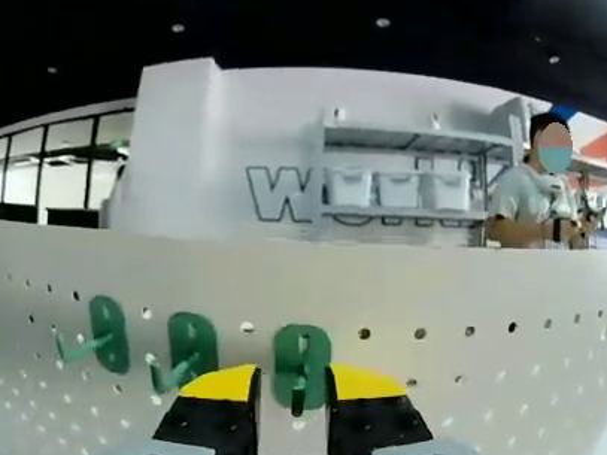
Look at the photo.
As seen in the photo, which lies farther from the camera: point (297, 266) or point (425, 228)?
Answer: Point (425, 228)
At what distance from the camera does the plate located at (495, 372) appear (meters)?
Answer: 0.13 m
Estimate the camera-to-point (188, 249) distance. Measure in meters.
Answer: 0.14 m
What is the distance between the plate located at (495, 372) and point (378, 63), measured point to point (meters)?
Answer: 2.85 m
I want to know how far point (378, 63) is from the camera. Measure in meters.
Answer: 2.48 m
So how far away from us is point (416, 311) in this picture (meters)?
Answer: 0.13 m
